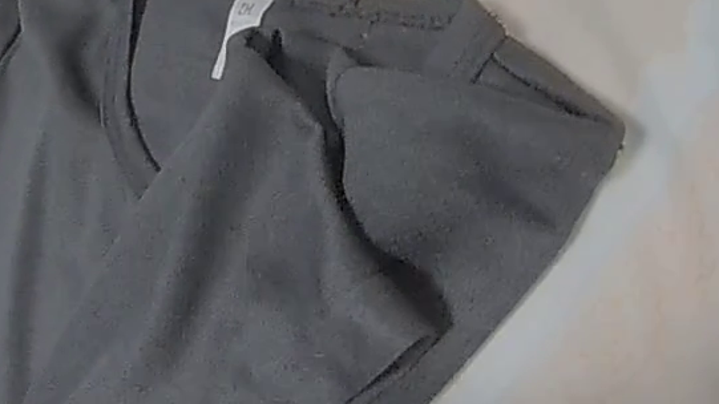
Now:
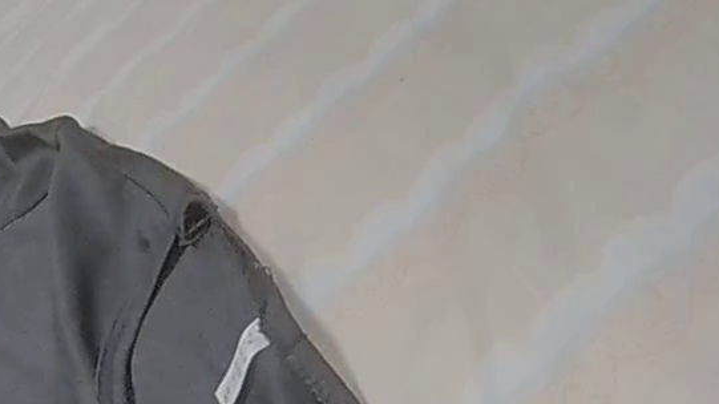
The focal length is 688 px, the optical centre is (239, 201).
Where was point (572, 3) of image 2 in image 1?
out of view
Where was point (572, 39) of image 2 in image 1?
out of view
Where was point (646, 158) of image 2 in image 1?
out of view
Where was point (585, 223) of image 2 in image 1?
out of view
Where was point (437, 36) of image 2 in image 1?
out of view
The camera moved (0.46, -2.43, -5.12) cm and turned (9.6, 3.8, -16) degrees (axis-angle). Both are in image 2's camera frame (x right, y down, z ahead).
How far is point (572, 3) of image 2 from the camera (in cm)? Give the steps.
In image 1: out of view, so can't triangulate
Depth ≈ 24.8 cm
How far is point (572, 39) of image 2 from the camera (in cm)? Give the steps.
In image 1: out of view, so can't triangulate
Depth ≈ 23.8 cm
